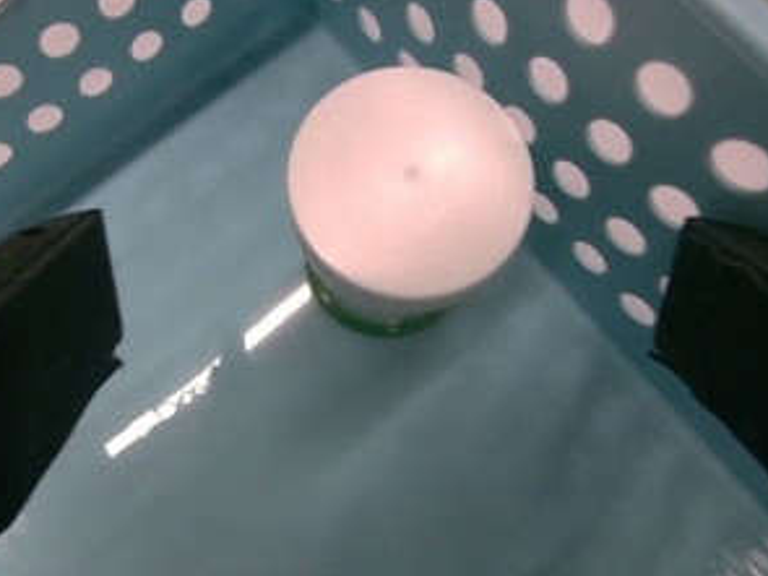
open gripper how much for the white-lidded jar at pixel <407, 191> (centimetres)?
3.9

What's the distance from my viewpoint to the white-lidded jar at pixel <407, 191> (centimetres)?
9.0

